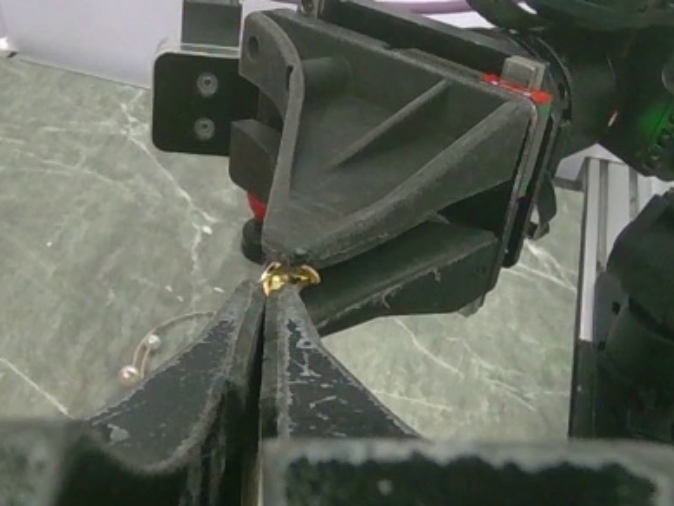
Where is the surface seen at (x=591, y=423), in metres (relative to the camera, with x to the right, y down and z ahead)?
(0.174, 0.117, 0.528)

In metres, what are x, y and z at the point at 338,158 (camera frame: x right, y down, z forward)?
(0.000, -0.022, 0.176)

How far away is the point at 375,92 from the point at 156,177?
529 mm

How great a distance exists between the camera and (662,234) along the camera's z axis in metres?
0.479

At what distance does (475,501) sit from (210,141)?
0.264m

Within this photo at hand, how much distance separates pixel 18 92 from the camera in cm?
79.6

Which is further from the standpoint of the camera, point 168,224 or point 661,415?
point 168,224

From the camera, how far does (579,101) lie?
10.54 inches

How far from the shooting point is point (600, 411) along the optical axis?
1.739ft

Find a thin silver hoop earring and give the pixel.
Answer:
(153,343)

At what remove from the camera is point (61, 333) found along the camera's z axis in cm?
55.1

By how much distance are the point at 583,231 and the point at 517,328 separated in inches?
6.06

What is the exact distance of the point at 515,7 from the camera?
0.271m

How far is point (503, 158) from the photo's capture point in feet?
0.617

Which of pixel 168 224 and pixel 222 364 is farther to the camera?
pixel 168 224

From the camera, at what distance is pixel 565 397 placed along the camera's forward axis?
55.4 centimetres

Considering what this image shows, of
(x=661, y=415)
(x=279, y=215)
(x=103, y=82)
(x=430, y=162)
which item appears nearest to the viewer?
(x=279, y=215)

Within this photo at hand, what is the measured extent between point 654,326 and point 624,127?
0.239 meters
